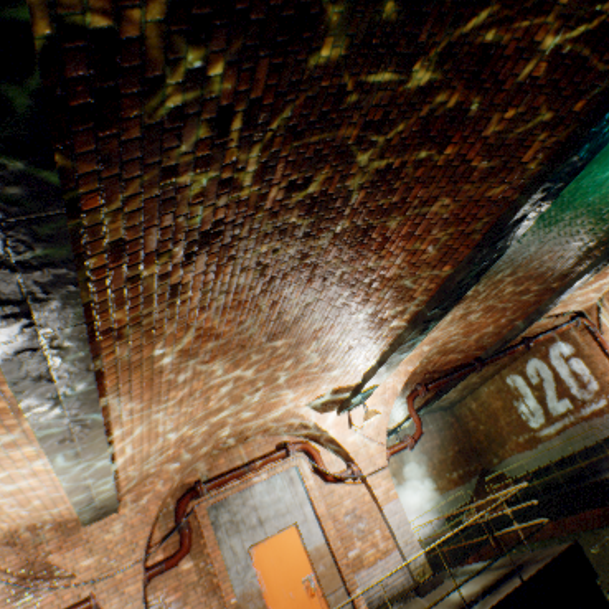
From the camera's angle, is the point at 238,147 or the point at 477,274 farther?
the point at 477,274

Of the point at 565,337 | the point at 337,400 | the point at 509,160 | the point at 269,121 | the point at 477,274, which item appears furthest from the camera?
the point at 565,337

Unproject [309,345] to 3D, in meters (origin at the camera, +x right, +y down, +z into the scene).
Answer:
(0.11, 0.59, 8.15)

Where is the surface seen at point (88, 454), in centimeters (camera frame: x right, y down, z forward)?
(-241, 167, 657)

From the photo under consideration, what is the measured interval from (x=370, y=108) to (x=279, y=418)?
8481mm

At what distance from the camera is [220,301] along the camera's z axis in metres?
5.47

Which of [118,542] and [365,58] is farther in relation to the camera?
[118,542]

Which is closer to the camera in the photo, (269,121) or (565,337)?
(269,121)

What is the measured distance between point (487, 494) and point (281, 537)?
14.0 metres

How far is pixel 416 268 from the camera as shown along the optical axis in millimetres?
6690

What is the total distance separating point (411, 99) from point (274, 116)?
3.89 feet

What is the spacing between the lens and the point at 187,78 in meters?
2.77

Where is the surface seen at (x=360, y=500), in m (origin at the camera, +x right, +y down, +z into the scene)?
(1.31, 4.32, 12.19)

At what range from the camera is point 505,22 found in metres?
3.49

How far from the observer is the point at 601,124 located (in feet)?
15.0

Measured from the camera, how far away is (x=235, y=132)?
337 centimetres

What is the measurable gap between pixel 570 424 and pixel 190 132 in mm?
19315

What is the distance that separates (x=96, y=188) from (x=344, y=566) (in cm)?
1038

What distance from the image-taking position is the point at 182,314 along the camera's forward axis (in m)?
5.21

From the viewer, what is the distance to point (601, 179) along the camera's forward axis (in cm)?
732

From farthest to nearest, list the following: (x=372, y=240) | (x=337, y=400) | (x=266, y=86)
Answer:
(x=337, y=400) > (x=372, y=240) > (x=266, y=86)

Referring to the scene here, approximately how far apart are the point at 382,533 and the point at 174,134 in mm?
10967

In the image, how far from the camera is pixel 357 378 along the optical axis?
10235 mm
